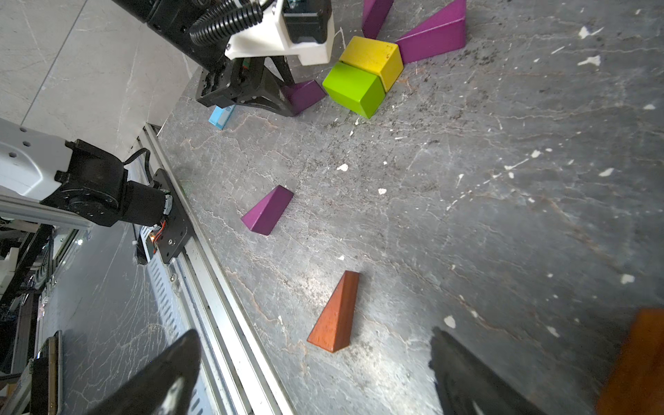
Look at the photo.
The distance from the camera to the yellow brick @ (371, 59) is 9.2 inches.
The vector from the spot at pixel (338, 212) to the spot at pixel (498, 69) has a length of 7.2 inches.
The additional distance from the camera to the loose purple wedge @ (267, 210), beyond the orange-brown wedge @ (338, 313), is 3.0 inches.
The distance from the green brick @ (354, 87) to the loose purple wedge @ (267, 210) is 6.0 inches.
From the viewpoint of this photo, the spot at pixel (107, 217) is 13.0 inches away.
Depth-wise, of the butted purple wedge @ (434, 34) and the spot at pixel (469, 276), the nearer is the spot at pixel (469, 276).
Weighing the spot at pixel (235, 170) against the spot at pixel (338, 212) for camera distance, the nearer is the spot at pixel (338, 212).
